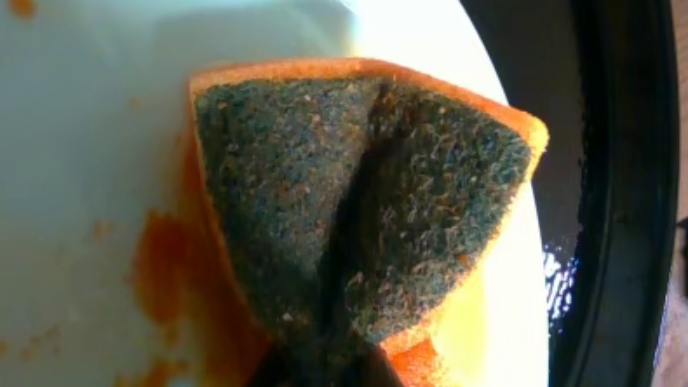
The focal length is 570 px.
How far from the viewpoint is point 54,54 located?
0.100 m

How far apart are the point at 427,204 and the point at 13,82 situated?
0.075 metres

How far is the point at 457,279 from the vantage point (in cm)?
8.9

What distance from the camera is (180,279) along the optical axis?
112 mm

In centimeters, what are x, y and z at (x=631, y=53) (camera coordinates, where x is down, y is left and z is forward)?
(-5.2, -10.7, 21.2)

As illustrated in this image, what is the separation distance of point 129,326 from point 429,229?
0.205ft

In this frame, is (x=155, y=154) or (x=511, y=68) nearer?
(x=155, y=154)

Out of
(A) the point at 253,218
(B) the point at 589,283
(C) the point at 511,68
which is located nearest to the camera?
(A) the point at 253,218

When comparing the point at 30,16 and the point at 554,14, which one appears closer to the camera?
the point at 30,16

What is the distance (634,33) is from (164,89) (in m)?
0.180

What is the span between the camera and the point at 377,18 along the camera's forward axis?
0.403 feet

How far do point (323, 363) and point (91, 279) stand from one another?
0.172ft

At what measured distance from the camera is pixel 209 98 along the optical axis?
0.088 meters

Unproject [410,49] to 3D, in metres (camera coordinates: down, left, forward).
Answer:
(-0.033, -0.015, 0.128)

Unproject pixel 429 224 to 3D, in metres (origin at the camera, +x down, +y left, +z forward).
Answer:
(0.005, -0.013, 0.087)

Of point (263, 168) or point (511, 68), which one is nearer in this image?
point (263, 168)

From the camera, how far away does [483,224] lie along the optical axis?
90 millimetres

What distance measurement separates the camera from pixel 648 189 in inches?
8.43

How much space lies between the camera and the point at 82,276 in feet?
0.347

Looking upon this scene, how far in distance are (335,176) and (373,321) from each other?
0.022m

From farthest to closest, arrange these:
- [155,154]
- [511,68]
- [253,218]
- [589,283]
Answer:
[589,283] → [511,68] → [155,154] → [253,218]

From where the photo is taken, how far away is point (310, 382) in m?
0.079
